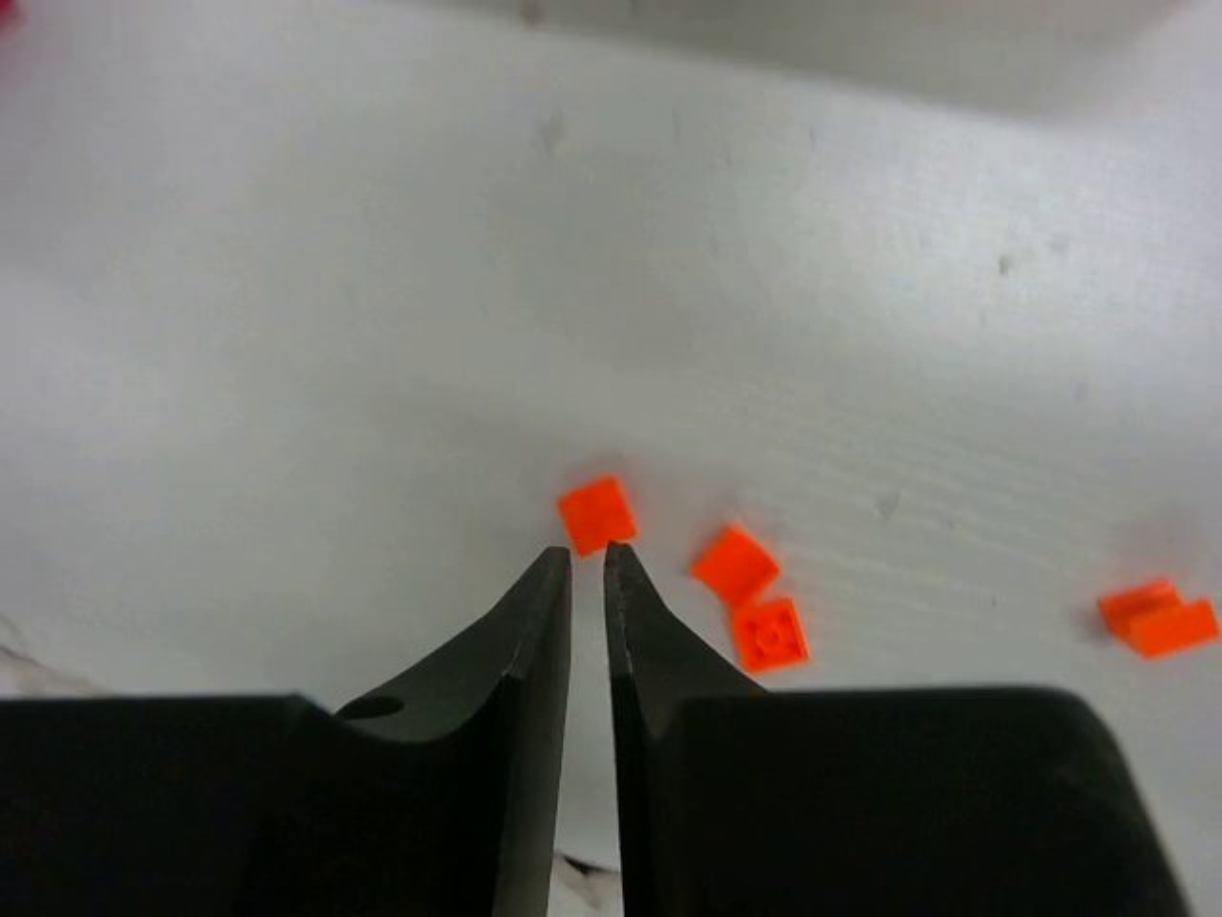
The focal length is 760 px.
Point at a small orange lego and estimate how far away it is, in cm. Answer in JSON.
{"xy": [770, 639], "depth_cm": 18.5}
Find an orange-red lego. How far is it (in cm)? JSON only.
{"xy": [596, 514], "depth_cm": 18.9}
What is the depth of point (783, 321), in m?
0.178
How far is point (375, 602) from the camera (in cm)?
20.4
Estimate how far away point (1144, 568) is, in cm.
17.2
